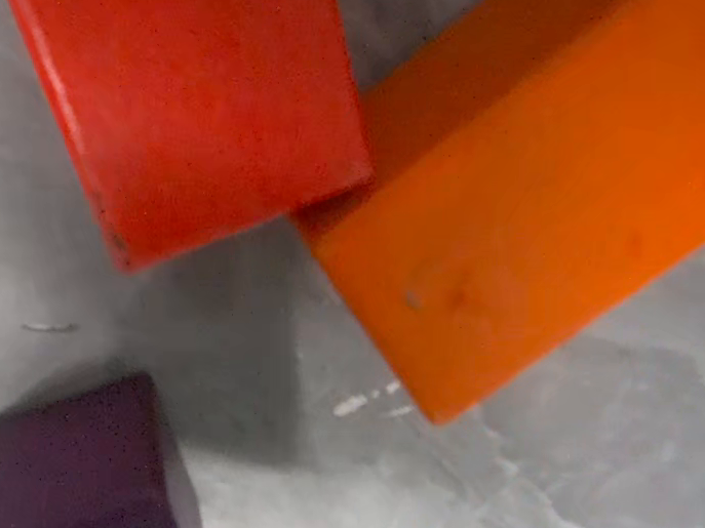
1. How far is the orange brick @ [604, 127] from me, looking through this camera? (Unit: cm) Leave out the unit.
8.8
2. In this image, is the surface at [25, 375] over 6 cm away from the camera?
yes
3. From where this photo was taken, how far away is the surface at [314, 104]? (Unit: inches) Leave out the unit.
2.9
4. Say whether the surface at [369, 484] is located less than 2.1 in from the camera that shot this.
no
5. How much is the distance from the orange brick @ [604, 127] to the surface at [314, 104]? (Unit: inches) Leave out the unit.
1.3
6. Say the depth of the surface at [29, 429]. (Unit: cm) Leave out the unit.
9.6
